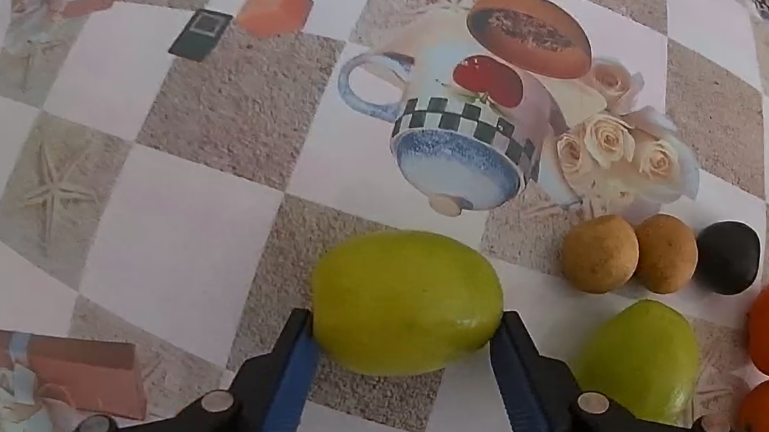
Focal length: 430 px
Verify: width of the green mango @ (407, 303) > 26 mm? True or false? true
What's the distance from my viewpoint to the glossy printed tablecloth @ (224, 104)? The depth is 0.145 m.
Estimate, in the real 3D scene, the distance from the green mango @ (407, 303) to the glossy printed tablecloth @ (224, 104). Approximately 0.100 m.
